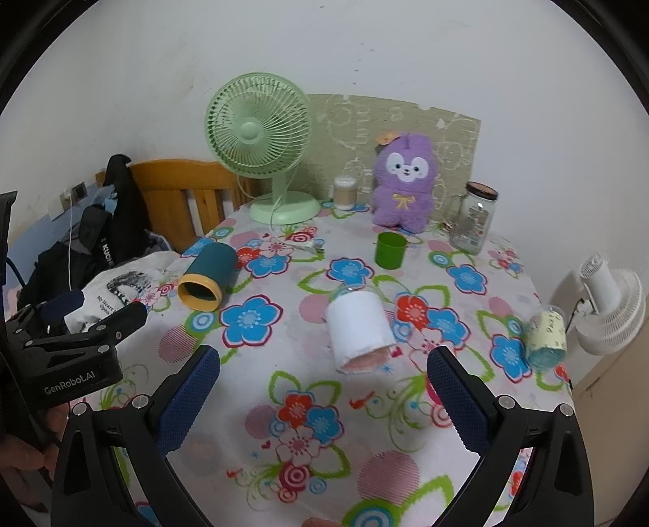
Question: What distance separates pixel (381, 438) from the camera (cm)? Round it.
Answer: 20 cm.

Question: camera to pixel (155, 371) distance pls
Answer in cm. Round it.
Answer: 24 cm.

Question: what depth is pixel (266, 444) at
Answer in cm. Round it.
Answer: 19 cm.

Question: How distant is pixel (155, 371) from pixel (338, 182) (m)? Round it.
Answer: 0.53 m.

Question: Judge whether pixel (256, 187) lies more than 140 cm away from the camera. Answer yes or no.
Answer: No.

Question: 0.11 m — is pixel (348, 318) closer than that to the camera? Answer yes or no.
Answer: No.

